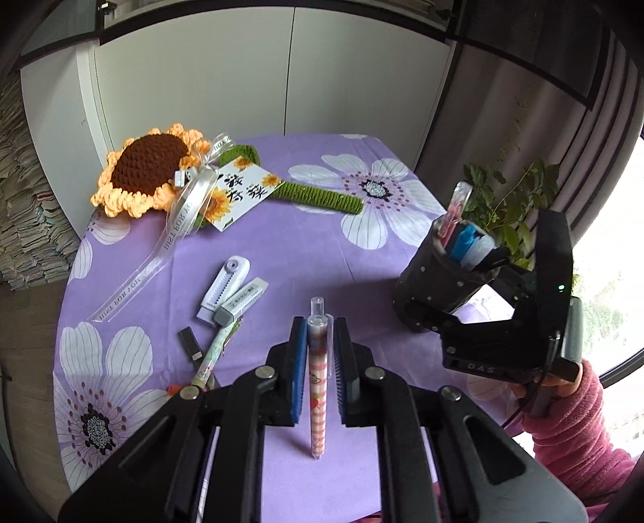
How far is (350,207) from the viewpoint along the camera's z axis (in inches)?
12.56

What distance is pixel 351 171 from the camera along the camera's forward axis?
396 millimetres

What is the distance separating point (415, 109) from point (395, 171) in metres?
0.488

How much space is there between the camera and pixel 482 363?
0.137m

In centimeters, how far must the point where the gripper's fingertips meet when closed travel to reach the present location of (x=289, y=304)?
10.9

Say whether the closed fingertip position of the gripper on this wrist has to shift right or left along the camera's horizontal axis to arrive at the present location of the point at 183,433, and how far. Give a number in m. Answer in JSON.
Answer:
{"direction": "left", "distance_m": 0.037}

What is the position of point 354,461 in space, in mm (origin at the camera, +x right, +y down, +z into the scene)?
(25, 161, 152)

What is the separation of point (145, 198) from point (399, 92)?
0.759 m

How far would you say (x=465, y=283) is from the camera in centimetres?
16.2

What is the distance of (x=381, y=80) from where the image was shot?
1.907ft

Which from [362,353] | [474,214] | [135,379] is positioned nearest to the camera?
[362,353]

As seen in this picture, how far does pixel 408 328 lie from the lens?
23.3cm

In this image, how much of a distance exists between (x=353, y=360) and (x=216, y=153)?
0.346 meters

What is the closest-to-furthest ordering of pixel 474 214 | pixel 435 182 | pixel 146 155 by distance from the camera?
pixel 146 155
pixel 474 214
pixel 435 182

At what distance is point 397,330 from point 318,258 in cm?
11.6

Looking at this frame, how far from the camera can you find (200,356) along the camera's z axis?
0.185 metres

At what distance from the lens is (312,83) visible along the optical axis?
0.545 metres

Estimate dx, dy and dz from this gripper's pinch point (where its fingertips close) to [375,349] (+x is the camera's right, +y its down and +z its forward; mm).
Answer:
(49, 46, 86)

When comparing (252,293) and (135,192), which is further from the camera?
(135,192)

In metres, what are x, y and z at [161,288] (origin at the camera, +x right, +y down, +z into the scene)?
(-0.173, 0.027, 0.223)

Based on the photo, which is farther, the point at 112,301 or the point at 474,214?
the point at 474,214

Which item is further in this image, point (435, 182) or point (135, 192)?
point (435, 182)

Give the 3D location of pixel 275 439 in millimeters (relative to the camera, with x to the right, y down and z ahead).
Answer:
(-38, 141, 157)

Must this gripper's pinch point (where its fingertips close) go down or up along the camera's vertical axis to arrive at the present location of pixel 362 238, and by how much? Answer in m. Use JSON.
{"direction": "up", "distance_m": 0.065}

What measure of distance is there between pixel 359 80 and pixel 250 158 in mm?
468

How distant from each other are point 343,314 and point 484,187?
50.7cm

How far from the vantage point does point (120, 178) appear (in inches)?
9.57
